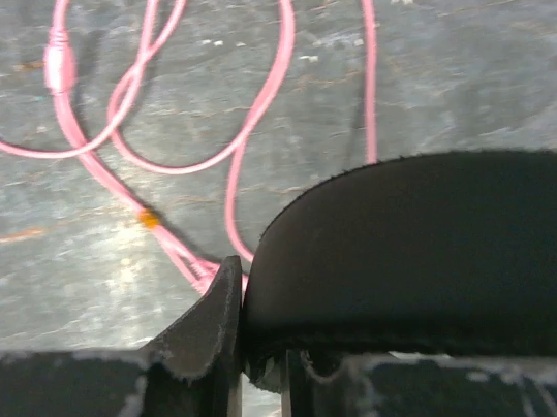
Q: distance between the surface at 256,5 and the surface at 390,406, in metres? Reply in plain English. The surface at 256,5 and the surface at 390,406 sit about 0.28 metres from each other.
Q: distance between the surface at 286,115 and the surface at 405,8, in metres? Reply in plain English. The surface at 286,115 and the surface at 405,8 sit about 0.10 metres from each other.
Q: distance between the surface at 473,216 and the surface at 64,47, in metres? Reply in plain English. The surface at 473,216 and the surface at 64,47 sit about 0.23 metres from each other.
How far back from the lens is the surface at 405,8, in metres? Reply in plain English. The surface at 405,8 is at a depth of 0.29 metres.
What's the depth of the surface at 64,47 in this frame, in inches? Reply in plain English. The surface at 64,47 has a depth from the camera of 9 inches.
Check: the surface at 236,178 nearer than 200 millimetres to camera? no
